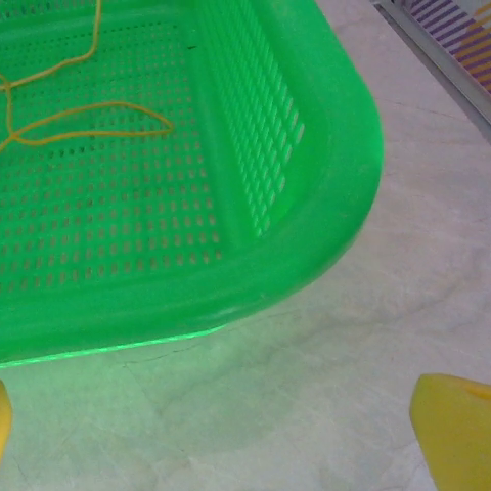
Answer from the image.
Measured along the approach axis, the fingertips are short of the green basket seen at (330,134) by 4.8 centimeters.
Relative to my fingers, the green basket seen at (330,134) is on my right.
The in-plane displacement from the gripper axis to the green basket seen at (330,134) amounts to 3.4 centimeters to the right and 5.1 centimeters up.
